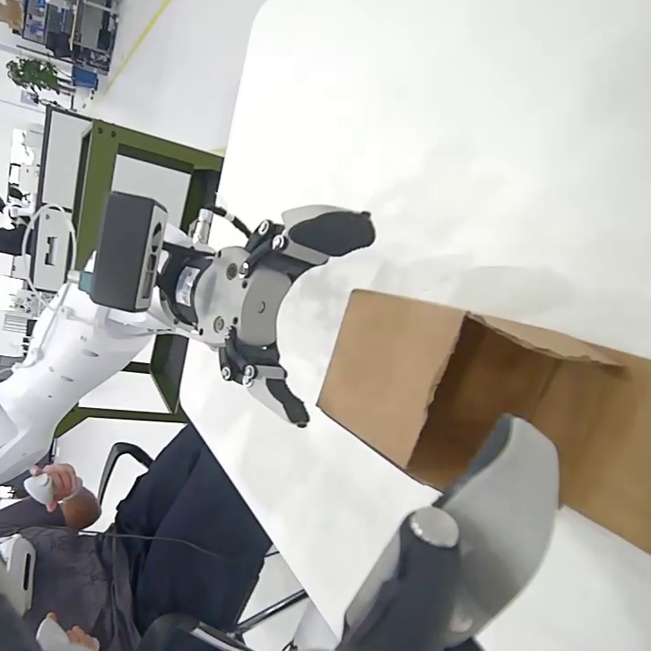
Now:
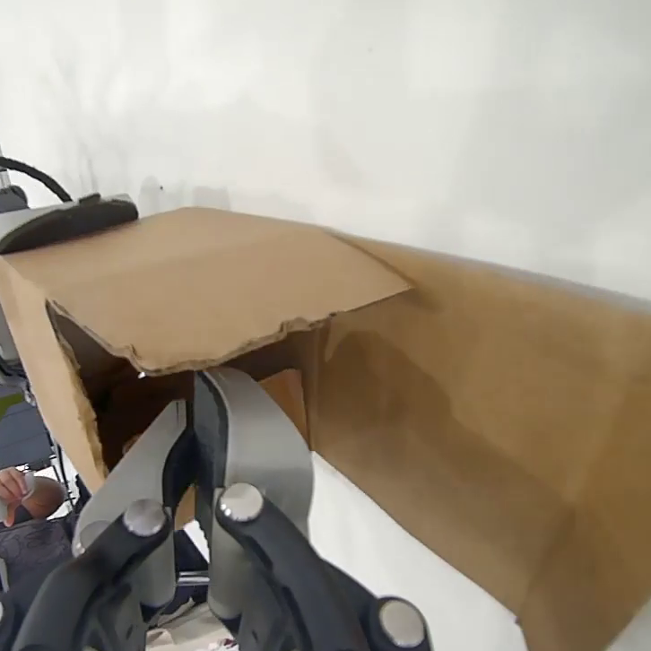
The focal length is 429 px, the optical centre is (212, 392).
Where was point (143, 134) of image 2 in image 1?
[416, 258]
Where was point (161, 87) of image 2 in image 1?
[450, 240]
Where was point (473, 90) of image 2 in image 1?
out of view
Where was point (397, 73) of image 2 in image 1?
[630, 287]
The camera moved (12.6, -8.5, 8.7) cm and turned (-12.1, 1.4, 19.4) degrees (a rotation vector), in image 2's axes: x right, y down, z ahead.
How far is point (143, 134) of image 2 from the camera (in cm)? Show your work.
Same point in image 1: (416, 258)
Lens distortion: small
Corrected for the turn = (416, 258) rotated by (12.1, -1.4, -19.4) degrees = (348, 86)
Shift in x = 348 - 143 = 205 px
Pixels from centre = 348 - 212 = 136 px
Depth = (focal length × move right - pixels from centre × move ahead) / shift = (429 × 12.6 - 136 × 8.7) / 205 = (5405.4 - 1183.2) / 205 = 4222.2 / 205 = 20.6 cm
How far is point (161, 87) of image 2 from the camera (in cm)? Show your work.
Same point in image 1: (450, 240)
Lens distortion: too large to triangulate
Depth by eye ≈ 17.3 cm
